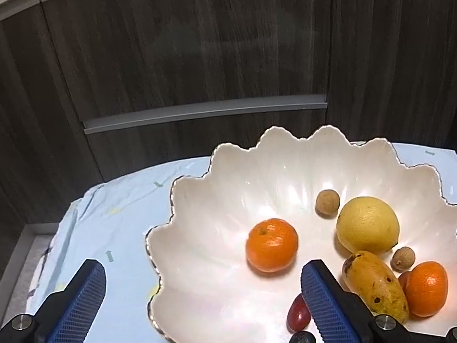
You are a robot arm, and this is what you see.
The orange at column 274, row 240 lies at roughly 9.2 inches from the camera.
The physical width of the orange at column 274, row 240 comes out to 1.8 inches.
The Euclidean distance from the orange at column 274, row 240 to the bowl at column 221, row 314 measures 2.9 inches.
